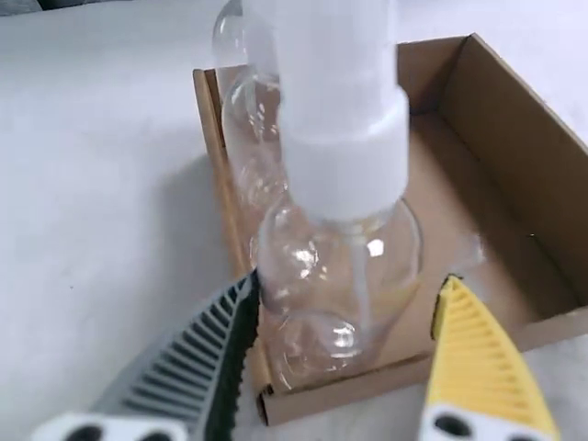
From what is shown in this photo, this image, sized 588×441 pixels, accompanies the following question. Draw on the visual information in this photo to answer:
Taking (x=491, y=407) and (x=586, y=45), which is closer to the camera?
(x=491, y=407)

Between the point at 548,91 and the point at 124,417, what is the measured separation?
32.0 centimetres

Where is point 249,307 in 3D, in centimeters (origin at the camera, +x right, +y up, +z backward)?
(-1.3, -2.4, -11.7)

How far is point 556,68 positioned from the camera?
0.998 feet

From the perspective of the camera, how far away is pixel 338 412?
165 mm

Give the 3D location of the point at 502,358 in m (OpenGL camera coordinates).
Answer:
(0.043, -0.029, -0.087)

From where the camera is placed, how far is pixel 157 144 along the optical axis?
27.4 centimetres

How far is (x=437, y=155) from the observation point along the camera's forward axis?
261 mm

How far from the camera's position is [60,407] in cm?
16.9

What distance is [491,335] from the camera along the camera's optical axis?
9.4 cm

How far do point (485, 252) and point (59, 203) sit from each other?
0.240m

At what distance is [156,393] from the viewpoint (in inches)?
3.30

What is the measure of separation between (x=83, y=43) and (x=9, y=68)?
6.3 centimetres

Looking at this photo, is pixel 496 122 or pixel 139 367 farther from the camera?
pixel 496 122

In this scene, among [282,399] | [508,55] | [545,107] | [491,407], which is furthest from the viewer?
[508,55]

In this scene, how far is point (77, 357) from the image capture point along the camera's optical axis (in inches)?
7.16

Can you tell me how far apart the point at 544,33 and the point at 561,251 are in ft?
0.739
